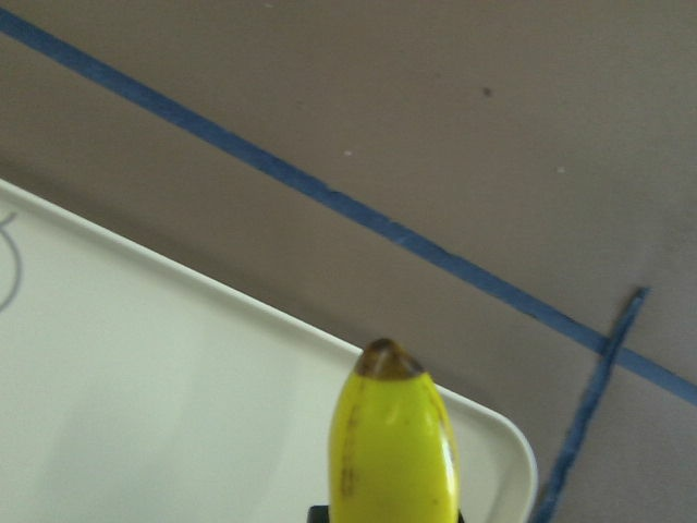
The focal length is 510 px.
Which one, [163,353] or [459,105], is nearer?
[163,353]

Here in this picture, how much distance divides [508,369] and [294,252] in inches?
4.85

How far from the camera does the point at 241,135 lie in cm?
23.9

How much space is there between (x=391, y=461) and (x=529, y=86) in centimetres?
21.6

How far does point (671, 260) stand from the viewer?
27.3cm

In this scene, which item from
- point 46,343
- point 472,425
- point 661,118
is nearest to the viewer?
point 46,343

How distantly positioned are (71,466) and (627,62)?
0.340 meters

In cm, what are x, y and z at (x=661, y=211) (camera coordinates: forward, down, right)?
(27.2, -2.8, 16.8)

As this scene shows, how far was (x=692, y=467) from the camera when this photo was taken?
27.3 cm

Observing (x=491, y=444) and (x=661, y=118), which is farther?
(x=661, y=118)

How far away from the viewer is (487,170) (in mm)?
257

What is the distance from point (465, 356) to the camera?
25.4 centimetres

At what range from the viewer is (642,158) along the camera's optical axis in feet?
0.888

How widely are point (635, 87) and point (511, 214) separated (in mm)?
100

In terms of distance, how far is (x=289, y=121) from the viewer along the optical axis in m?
0.243

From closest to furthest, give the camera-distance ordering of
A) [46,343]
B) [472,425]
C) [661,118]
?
[46,343] → [472,425] → [661,118]

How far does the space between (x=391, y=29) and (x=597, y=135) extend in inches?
4.77

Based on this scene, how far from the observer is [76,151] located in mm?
227

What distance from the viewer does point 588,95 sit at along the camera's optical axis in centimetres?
26.7

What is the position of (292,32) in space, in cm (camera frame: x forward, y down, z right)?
(24.3, -11.2, -2.7)

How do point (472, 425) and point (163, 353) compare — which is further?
point (472, 425)

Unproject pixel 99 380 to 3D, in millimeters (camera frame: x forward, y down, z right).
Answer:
(226, 52, -111)

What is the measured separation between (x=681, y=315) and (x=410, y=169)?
0.553 feet
